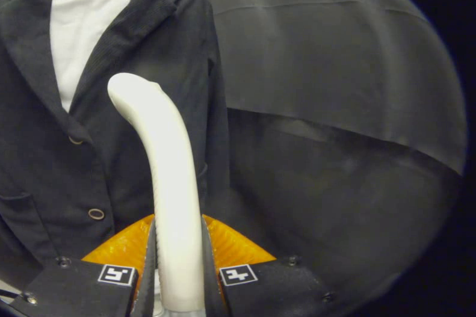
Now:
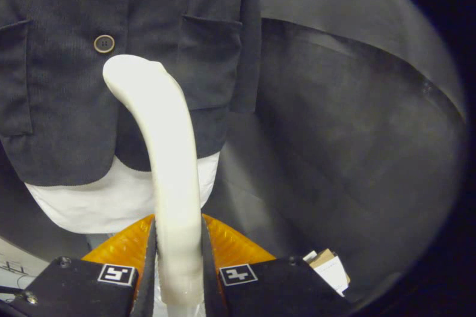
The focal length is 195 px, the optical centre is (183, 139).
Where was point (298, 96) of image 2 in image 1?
[272, 178]
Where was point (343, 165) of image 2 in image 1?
[319, 230]
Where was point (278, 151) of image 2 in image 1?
[260, 223]
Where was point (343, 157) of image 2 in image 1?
[318, 225]
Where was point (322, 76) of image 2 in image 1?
[293, 158]
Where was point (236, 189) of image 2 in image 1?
hidden
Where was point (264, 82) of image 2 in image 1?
[240, 166]
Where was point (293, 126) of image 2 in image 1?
[271, 203]
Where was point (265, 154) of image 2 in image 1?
[249, 226]
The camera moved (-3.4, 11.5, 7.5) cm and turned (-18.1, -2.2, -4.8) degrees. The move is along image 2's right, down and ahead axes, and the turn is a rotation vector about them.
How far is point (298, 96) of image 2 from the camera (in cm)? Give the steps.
Match in image 1: (272, 178)
Lens distortion: too large to triangulate
Estimated depth ~ 42.3 cm
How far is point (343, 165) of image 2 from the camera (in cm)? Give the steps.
Match in image 1: (319, 230)
Lens distortion: too large to triangulate
Estimated depth ~ 35.0 cm
